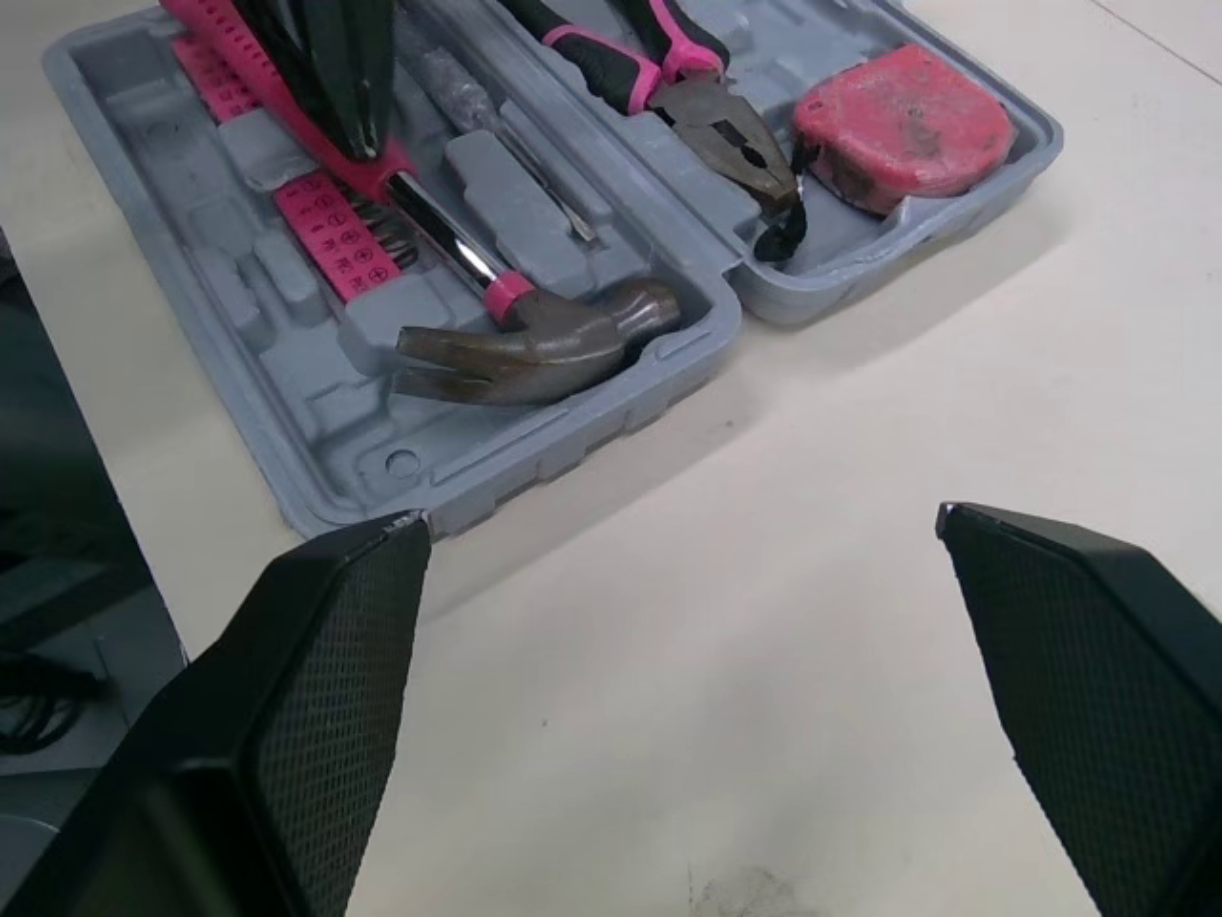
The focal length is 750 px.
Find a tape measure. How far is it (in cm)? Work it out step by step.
Location: (902, 123)
Endpoints: (820, 179), (983, 86)
Size in pixels = √((983 − 820)² + (179 − 86)²) = 188 px
True size ≈ 6.1 cm
Depth = focal length × true size ÷ size in pixels = 750 × 6.1 ÷ 188 = 24.3 cm
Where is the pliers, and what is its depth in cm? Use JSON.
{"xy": [665, 73], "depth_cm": 24.6}
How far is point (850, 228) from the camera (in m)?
0.23
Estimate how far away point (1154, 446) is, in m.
0.20
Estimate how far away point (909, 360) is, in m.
0.21
